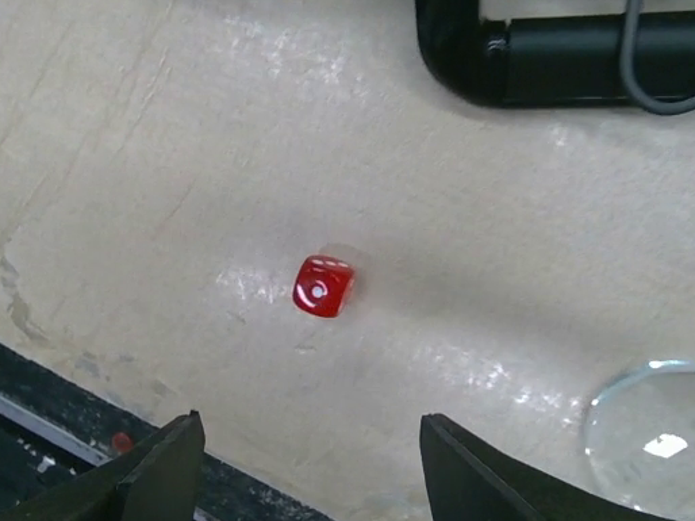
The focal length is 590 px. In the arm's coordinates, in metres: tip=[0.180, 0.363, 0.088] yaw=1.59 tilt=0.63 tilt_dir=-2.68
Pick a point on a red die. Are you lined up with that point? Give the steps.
Red die: pixel (323, 283)
Going straight down, the gripper lands at: (374, 342)
Offset right in the image ~ -0.015 m
Offset up in the image ~ 0.025 m
Image right, in the arm's axes = (cos(yaw), sin(yaw)) = (cos(1.59), sin(1.59)) = (-0.019, 1.000)
Image up, in the arm's axes = (-sin(yaw), cos(yaw)) = (-1.000, -0.019)
Move = offset right * image right + offset up * image up = -0.015 * (-0.019, 1.000) + 0.025 * (-1.000, -0.019) = (-0.025, -0.015) m
Goal = tip + move = (0.180, 0.363) + (-0.025, -0.015) = (0.155, 0.348) m
Length of the move = sqrt((-0.025)**2 + (-0.015)**2) = 0.029 m
Lined up (within 0.02 m)? 0.029 >= 0.02, so no
